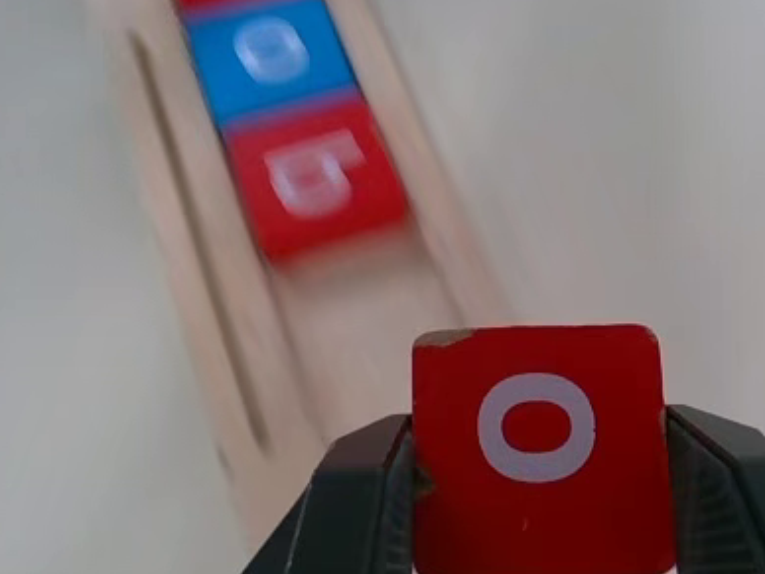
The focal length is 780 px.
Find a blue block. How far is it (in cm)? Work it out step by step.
Location: (271, 56)
Opposite edges: (197, 73), (335, 31)
Apparent size = √((335 - 197)² + (73 - 31)²) = 144 px
Real size ≈ 3.1 cm
Distance = focal length · real size / apparent size = 780 · 3.1 / 144 = 16.8 cm
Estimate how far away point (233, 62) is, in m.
0.17
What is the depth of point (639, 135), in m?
0.18
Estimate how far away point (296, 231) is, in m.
0.15
